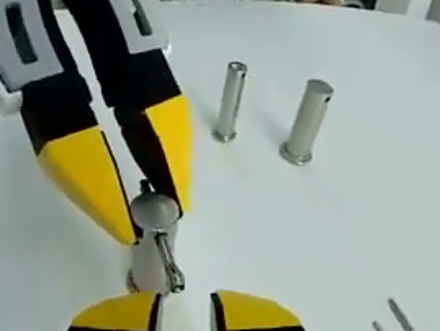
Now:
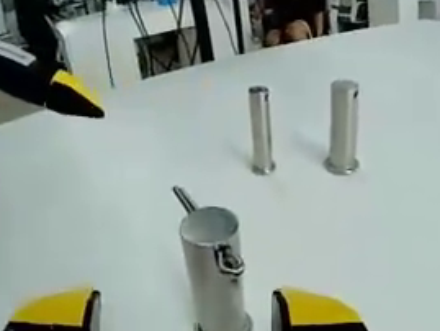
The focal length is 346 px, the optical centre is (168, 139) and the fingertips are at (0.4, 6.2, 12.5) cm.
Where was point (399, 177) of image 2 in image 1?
[343, 183]
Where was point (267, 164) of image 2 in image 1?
[228, 133]
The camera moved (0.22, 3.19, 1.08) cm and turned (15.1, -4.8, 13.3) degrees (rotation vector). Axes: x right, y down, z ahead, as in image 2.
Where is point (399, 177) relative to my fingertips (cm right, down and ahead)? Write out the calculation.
Match in image 1: (343, 183)
Lens distortion: too large to triangulate
Depth ≈ 20.2 cm
Right of the camera ≈ 16.2 cm
Down from the camera ≈ 2.7 cm
From the fingertips = (right, down, depth) - fingertips = (16.2, 2.7, 20.2) - (0.4, 6.2, 12.5) = (15.8, -3.5, 7.7) cm
Between the fingers? no
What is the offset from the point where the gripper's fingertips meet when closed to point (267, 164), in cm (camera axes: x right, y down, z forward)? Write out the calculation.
Match in image 1: (228, 133)
Lens distortion: small
With the camera's turn undone = (228, 133) rotated by (-15.1, 4.8, -13.3) degrees = (268, 208)
Shift in y = 208 - 164 = 44 px
Pixels from centre = 208 - 139 = 69 px
Depth = (focal length · move down - pixels from centre · move ahead) / shift = (346 · 3.19 - 69 · 1.08) / 44 = (1103.74 - 74.52) / 44 = 1029.22 / 44 = 23.4 cm
Right of the camera ≈ 6.9 cm
Down from the camera ≈ 1.7 cm
From the fingertips = (right, down, depth) - fingertips = (6.9, 1.7, 23.4) - (0.4, 6.2, 12.5) = (6.5, -4.5, 10.9) cm
Between the fingers? no
